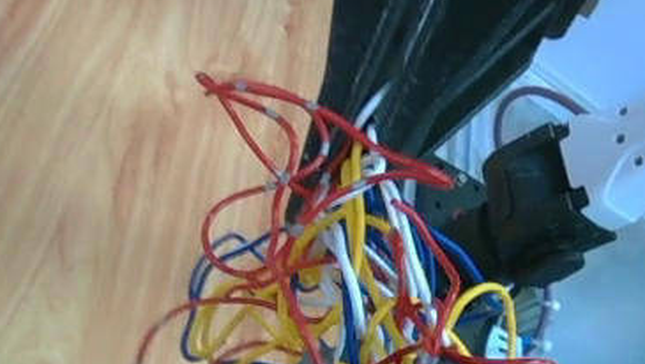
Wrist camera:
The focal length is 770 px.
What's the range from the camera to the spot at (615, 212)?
44.8 cm
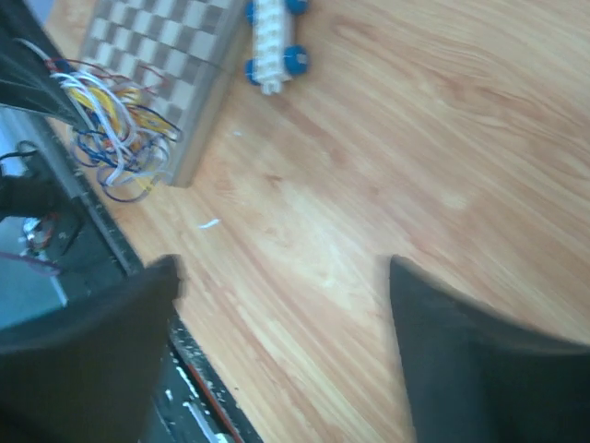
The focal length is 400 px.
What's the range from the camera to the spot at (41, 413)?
6.7 cm
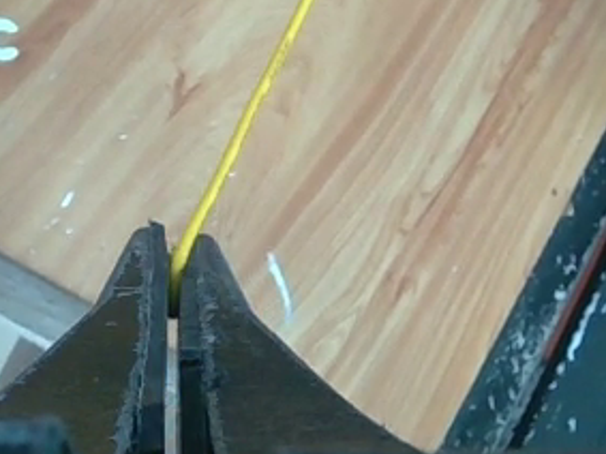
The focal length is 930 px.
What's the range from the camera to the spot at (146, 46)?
41.3 cm
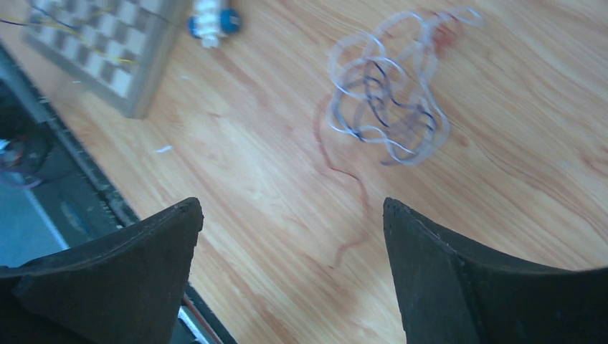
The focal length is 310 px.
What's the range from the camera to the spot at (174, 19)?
40.4 cm
